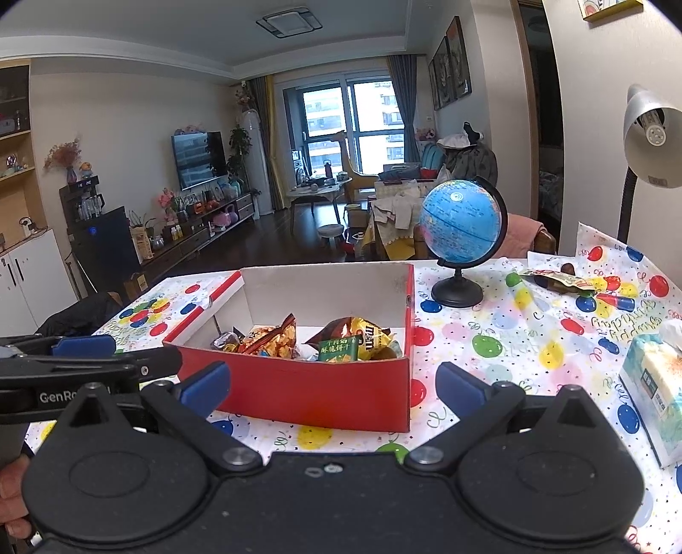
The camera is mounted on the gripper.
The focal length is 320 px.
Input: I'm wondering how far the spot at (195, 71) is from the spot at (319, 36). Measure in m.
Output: 1.67
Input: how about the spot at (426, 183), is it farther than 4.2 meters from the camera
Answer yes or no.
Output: No.
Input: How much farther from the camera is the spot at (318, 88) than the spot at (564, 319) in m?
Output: 3.97
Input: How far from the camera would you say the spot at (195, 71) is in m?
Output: 3.02
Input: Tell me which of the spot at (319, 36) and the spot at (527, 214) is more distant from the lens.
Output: spot at (319, 36)
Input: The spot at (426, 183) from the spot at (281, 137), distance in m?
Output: 3.27
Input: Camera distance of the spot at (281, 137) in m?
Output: 4.69
